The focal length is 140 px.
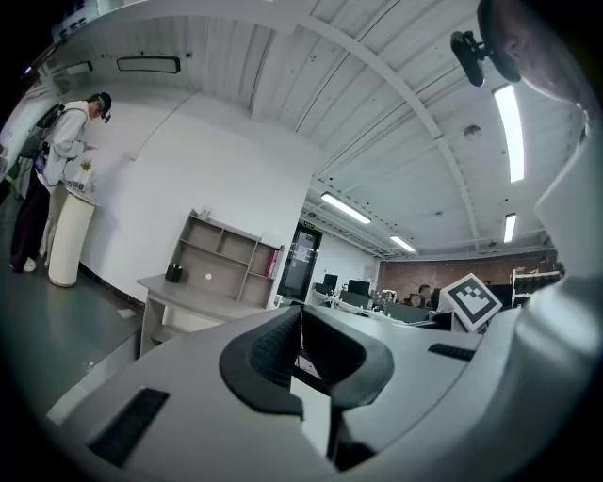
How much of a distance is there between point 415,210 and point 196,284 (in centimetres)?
376.6

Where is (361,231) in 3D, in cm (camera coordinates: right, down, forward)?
(181.2, -27.3, 407.7)

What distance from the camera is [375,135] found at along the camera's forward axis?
1.435m

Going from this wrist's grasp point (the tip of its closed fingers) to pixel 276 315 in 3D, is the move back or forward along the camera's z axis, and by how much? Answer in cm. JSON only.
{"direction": "back", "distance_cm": 1.9}

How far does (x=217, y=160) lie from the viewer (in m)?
1.217

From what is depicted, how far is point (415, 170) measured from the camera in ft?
5.468

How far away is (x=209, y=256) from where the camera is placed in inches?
44.22

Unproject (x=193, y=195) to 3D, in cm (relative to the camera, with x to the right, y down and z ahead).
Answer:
(-99.2, -41.6, 110.0)

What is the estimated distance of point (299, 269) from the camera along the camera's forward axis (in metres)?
4.481

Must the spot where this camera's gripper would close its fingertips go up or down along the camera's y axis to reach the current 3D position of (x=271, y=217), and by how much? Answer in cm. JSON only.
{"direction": "up", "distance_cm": 28.1}

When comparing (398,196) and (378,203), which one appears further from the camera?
(378,203)

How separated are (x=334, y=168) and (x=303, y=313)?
256.8 centimetres

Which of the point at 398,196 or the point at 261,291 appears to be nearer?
the point at 261,291

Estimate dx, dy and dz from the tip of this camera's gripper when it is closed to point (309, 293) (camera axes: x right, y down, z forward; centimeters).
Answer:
(26.4, 166.2, 429.9)

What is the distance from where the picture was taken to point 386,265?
525.4cm

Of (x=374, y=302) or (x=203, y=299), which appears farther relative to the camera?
(x=374, y=302)

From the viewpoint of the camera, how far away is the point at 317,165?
7.552ft

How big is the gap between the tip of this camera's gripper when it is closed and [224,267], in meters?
1.282

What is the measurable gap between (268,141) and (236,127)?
1.426 ft

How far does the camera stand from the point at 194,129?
1109 mm

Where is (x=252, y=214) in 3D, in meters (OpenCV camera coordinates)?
(-0.478, -0.255, 1.334)

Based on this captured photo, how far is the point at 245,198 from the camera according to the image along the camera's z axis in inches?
51.97

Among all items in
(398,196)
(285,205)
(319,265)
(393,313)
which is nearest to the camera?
(285,205)

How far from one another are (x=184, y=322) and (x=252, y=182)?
148.8 centimetres

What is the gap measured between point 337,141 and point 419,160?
1.196 metres

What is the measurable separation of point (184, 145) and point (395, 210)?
147.12 inches

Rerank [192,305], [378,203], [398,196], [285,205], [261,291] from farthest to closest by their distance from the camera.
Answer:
[378,203], [398,196], [285,205], [261,291], [192,305]
